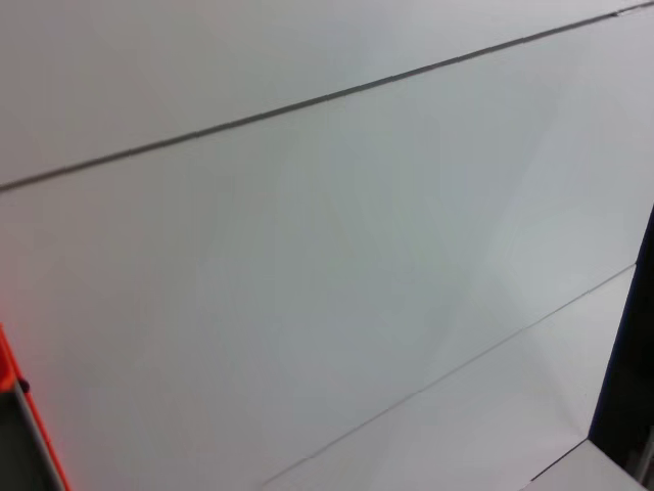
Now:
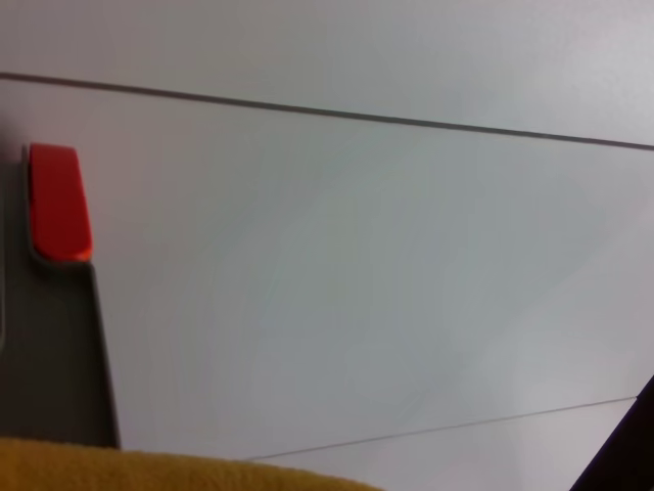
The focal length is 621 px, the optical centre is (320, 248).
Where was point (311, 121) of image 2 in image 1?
[210, 141]
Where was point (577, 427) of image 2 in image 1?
[591, 314]
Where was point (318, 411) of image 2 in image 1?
[338, 401]
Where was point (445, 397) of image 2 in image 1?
[453, 339]
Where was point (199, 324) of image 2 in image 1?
[187, 371]
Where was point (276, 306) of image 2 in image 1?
[254, 324]
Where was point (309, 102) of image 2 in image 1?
[200, 125]
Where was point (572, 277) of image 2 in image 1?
[529, 183]
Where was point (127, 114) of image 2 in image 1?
[23, 207]
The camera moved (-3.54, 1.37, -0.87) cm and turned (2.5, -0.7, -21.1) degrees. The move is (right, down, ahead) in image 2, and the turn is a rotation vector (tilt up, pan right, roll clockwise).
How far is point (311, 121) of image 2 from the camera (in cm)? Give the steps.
In image 1: (210, 141)
Lens distortion: small
Without the rotation = (210, 141) rotated by (-2.5, 0.7, 21.1) degrees = (259, 138)
Disparity in x = 259 - 311 = -52 px
Pixels from centre = 259 - 320 = -61 px
Depth = (focal length * move right - pixels from centre * move ahead) / disparity = (621 * (-3.54) - (-61) * (-0.87)) / (-52) = (-2198.34 - 53.07) / (-52) = -2251.41 / (-52) = 43.3 cm
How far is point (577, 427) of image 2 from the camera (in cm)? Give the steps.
In image 1: (591, 314)
Lens distortion: small
Without the rotation = (591, 314) rotated by (-2.5, 0.7, 21.1) degrees = (555, 437)
Disparity in x = 555 - 577 = -22 px
Pixels from centre = 555 - 320 = 235 px
Depth = (focal length * move right - pixels from centre * move ahead) / disparity = (621 * (-3.54) - 235 * (-0.87)) / (-22) = (-2198.34 - (-204.45)) / (-22) = -1993.89 / (-22) = 90.6 cm
